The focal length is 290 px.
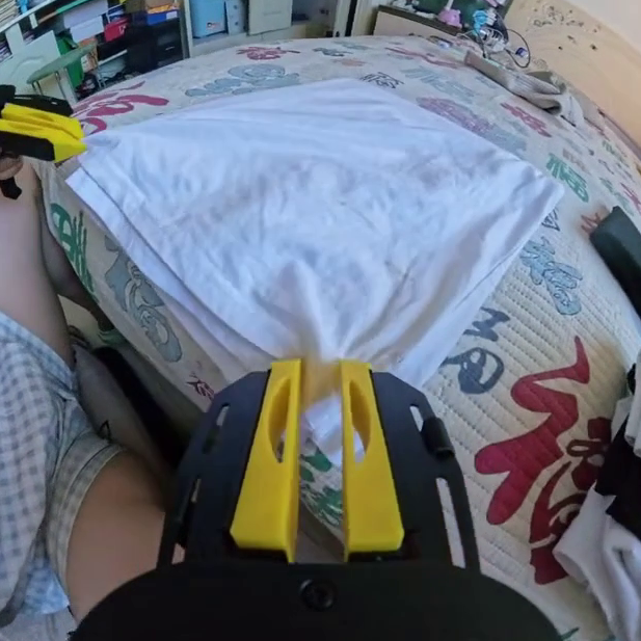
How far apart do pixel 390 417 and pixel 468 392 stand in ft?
0.42

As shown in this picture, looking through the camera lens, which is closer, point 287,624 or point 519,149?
point 287,624

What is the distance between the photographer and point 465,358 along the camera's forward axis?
0.637ft

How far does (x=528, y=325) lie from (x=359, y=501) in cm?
23.6

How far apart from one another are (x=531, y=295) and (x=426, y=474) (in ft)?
0.81

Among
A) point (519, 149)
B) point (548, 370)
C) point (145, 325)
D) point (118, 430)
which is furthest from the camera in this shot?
point (118, 430)

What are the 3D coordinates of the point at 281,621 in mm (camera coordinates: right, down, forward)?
(-7, 50, 32)

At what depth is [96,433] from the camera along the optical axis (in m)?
0.42

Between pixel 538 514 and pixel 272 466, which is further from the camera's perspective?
pixel 538 514

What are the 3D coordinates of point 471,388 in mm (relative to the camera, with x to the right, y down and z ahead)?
(106, 44, 185)

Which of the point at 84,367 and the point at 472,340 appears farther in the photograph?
the point at 84,367

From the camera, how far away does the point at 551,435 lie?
0.577 ft

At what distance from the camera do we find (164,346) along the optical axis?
26.1 centimetres

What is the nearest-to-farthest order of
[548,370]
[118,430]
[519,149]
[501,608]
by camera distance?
[501,608]
[548,370]
[519,149]
[118,430]

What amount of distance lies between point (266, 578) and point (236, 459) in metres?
0.04

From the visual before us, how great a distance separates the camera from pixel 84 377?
0.49 m

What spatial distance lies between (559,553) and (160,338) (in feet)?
1.28

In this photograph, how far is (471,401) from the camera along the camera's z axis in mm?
182

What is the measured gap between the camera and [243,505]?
59 millimetres

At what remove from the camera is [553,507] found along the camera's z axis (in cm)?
15.3

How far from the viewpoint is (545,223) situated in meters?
0.28

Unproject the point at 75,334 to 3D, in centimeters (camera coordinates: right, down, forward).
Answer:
(-63.2, 0.7, 60.4)

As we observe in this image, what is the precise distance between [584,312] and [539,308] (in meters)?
0.07
